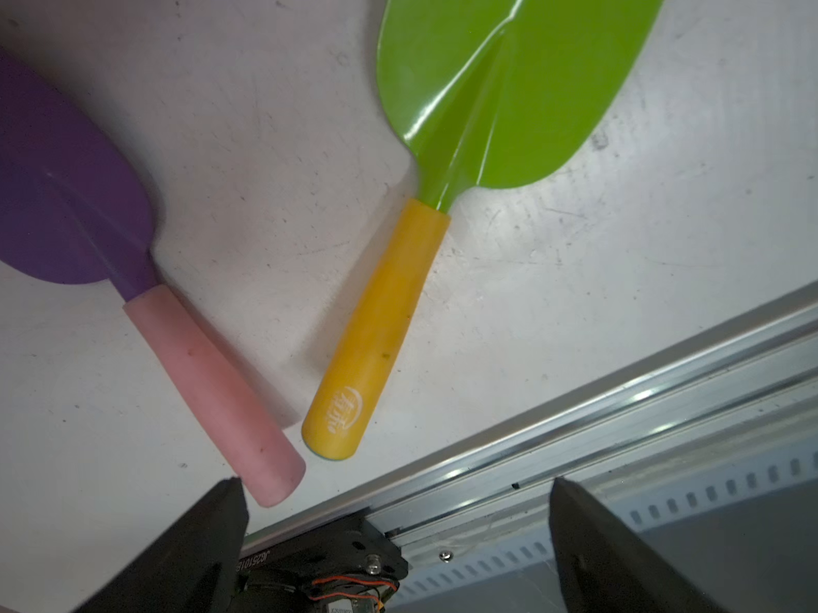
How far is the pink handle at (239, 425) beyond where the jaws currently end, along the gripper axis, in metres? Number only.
0.047
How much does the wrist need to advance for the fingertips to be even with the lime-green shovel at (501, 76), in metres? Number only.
0.060
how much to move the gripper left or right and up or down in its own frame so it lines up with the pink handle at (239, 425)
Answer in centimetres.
left by 6.5 and down by 2.0
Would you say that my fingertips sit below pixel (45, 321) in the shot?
yes
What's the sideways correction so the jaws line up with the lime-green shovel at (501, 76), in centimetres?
right by 3.2
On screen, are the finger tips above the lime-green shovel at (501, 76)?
no
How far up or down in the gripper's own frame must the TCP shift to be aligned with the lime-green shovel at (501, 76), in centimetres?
up by 9.9
